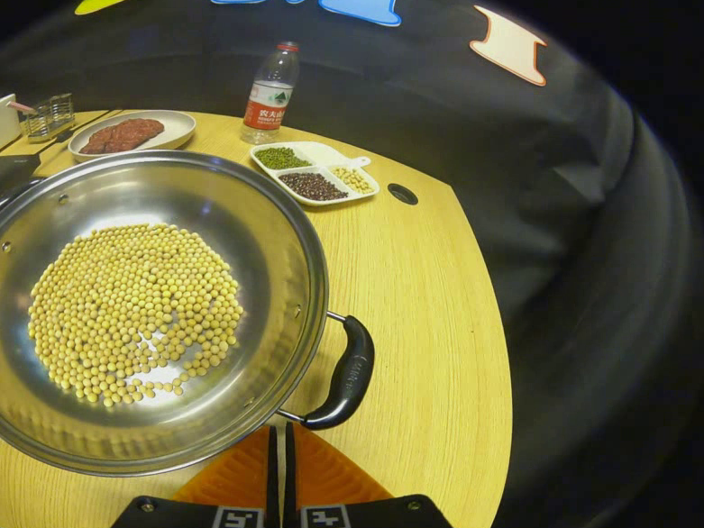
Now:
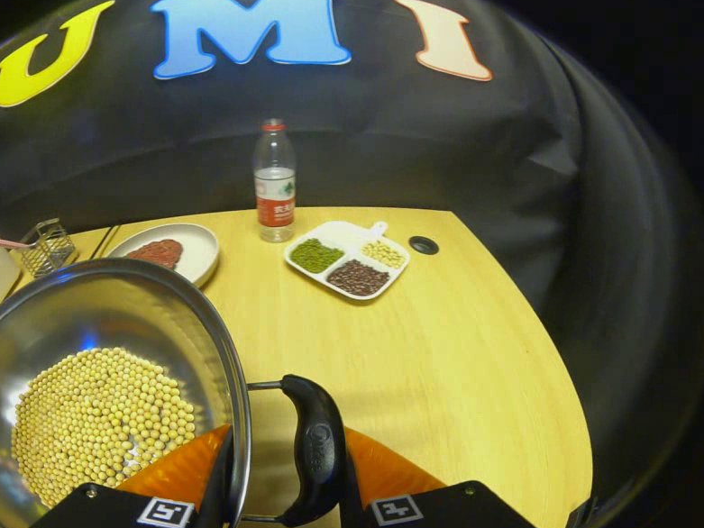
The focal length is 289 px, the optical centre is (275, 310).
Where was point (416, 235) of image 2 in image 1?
[398, 183]
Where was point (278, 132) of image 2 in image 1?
[290, 52]
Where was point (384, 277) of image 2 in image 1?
[341, 195]
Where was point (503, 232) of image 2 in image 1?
[498, 229]
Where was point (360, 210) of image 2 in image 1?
[352, 147]
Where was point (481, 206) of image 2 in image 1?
[483, 192]
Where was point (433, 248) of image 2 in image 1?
[411, 200]
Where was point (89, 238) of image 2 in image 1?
[92, 114]
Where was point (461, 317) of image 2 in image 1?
[405, 260]
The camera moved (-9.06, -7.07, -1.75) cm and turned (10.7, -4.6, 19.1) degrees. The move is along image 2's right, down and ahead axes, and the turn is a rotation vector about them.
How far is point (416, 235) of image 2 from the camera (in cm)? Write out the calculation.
Match in image 1: (398, 183)
Lens distortion: too large to triangulate
Estimated depth ≈ 46.9 cm
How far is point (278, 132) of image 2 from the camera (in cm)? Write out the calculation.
Match in image 1: (290, 52)
Lens distortion: too large to triangulate
Estimated depth ≈ 33.8 cm
